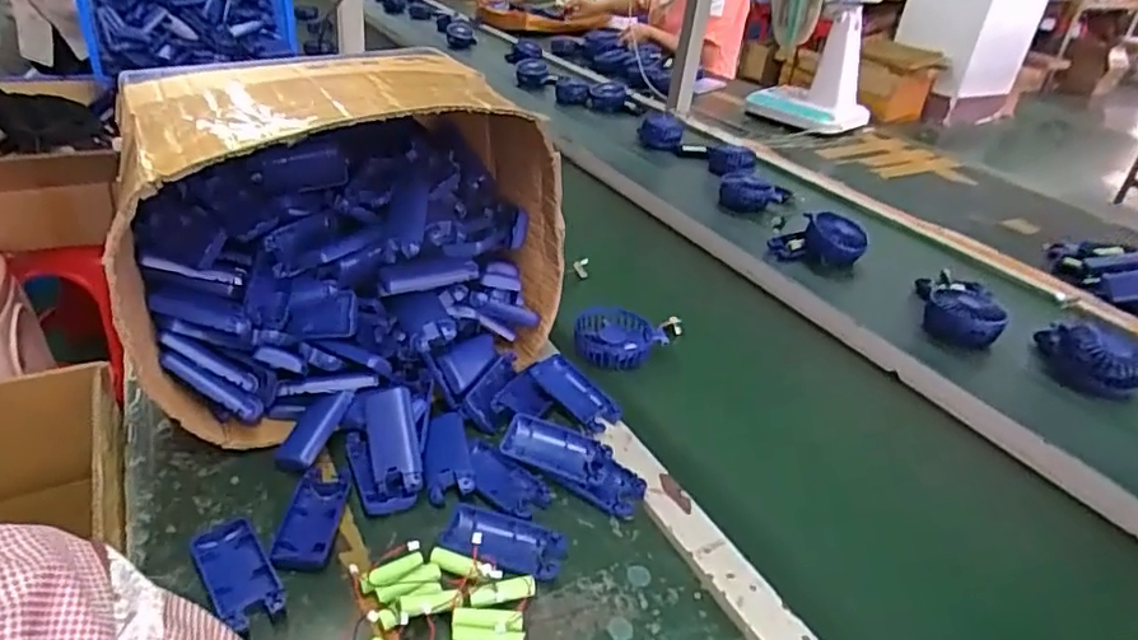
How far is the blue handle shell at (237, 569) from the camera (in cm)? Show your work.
Edge pixels: (225, 521), (273, 621)
Actual span ≈ 8.5 cm
Span in the image = √((273 − 225)² + (621 − 521)²) = 111 px
Focal length ≈ 710 px
Depth = focal length × actual span / span in the image = 710 × 8.5 / 111 = 54.4 cm
